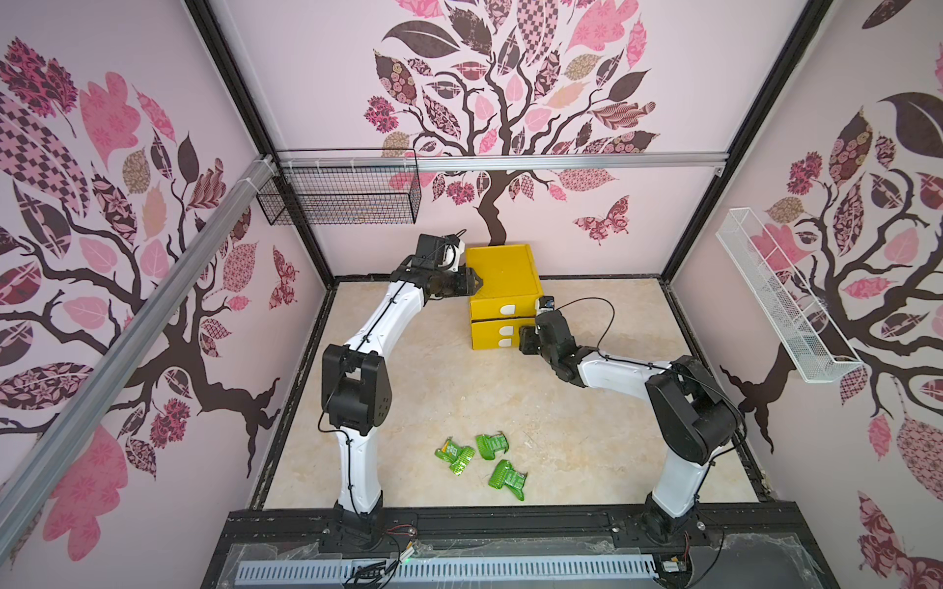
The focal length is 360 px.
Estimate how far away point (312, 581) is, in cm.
70.9
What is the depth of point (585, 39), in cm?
76.2
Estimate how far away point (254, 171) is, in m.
0.846
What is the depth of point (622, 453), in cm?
86.2
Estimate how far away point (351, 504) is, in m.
0.632
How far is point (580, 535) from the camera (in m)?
0.750
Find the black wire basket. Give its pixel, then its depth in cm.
(306, 188), 106.7 cm
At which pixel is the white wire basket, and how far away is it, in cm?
(818, 348), 66.4 cm
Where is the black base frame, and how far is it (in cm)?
(758, 546), 73.3 cm
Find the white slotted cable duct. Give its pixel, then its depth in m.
(353, 572), 0.731 m
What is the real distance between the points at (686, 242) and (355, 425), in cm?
110.0
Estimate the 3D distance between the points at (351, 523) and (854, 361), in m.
0.962
